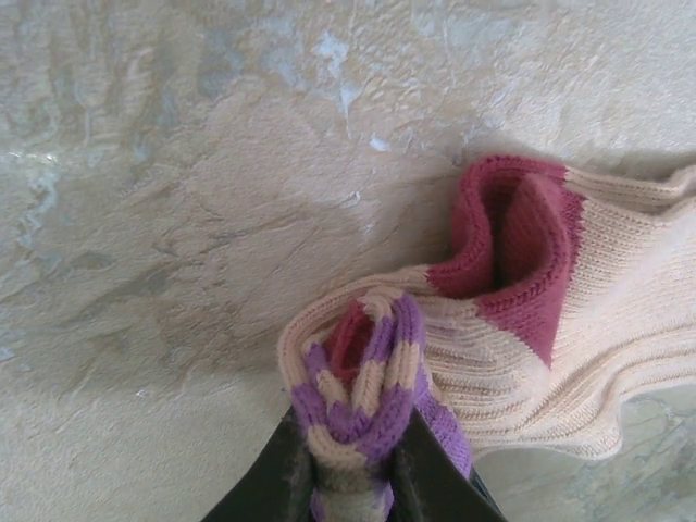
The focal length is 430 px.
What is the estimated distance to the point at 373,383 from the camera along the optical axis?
75 millimetres

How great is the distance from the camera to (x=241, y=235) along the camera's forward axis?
0.293 feet

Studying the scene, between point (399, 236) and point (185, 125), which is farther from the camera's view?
point (399, 236)

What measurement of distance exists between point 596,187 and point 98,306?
121 mm

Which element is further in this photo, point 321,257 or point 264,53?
point 321,257

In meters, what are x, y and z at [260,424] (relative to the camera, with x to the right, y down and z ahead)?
(-0.022, 0.045, 0.113)

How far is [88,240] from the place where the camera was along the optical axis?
8.0cm

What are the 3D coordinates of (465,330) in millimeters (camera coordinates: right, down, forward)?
(26, 16, 92)

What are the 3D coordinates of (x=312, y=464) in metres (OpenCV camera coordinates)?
(-0.005, 0.032, 0.066)

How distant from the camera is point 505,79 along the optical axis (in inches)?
3.64

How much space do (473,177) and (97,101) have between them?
0.249 feet

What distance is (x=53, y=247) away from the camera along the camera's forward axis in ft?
0.26

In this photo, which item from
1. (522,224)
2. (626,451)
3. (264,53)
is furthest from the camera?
(626,451)

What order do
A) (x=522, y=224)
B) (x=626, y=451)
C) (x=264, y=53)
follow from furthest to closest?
(x=626, y=451), (x=522, y=224), (x=264, y=53)

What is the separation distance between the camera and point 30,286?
0.08m

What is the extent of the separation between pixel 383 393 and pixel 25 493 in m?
0.09

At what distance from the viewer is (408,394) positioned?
73mm

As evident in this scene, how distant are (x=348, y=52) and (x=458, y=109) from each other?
28mm

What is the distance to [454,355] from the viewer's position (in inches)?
3.74

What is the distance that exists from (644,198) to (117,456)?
150 millimetres

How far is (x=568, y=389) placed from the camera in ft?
0.42

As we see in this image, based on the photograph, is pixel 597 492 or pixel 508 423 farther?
pixel 597 492

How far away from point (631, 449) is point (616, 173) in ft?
0.46
